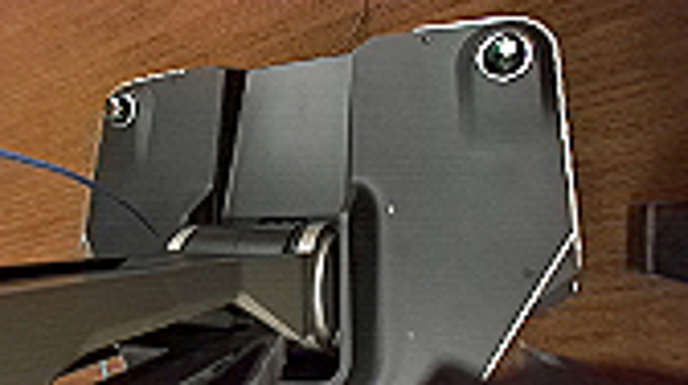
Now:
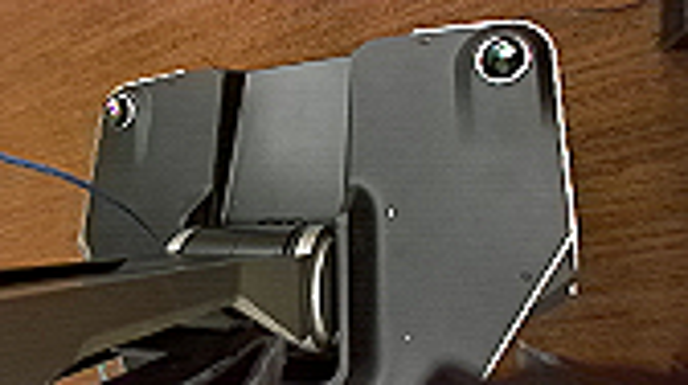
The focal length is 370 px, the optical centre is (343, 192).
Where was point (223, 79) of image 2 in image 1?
[223, 78]
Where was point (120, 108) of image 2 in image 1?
[120, 108]
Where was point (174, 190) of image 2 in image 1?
[174, 189]
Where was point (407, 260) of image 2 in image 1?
[408, 259]
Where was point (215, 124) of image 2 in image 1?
[215, 123]
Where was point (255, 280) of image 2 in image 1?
[257, 277]
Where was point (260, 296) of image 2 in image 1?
[261, 293]
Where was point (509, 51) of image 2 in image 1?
[511, 47]
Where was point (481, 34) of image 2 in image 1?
[485, 30]
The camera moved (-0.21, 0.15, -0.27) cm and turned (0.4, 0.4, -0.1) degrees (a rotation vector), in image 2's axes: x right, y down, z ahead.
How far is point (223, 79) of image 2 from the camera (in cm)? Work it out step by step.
Match in image 1: (223, 78)
Lens distortion: small
With the camera's turn undone = (223, 78) rotated by (-0.4, -0.4, 0.1) degrees = (221, 80)
Parallax in x = 221 - 223 = -2 px, too small to triangulate
Depth by eye ≈ 52.6 cm
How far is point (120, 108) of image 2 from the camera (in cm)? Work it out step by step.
Match in image 1: (120, 108)
Lens distortion: small
With the camera's turn undone = (120, 108) rotated by (-0.4, -0.4, 0.1) degrees = (117, 110)
Parallax in x = 117 - 120 = -3 px, too small to triangulate
Depth by eye ≈ 55.5 cm
